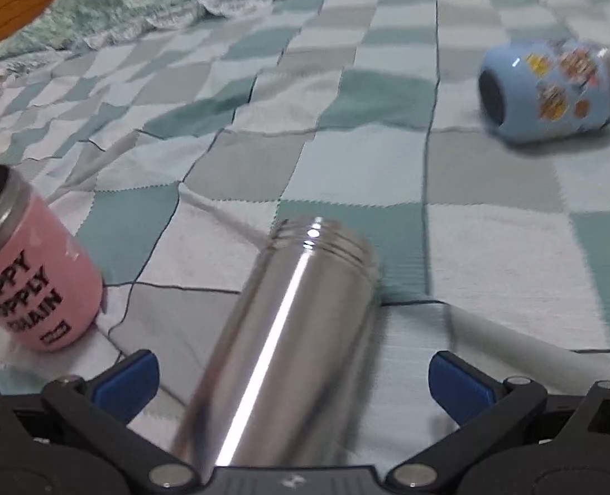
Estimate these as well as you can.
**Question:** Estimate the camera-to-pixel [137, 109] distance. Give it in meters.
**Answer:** 0.491

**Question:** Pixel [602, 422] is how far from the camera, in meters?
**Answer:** 0.069

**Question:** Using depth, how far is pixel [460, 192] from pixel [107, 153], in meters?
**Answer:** 0.347

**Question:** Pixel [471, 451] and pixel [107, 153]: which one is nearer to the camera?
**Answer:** pixel [471, 451]

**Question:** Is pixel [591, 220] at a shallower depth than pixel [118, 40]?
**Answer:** Yes

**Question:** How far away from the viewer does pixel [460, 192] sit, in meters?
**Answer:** 0.268

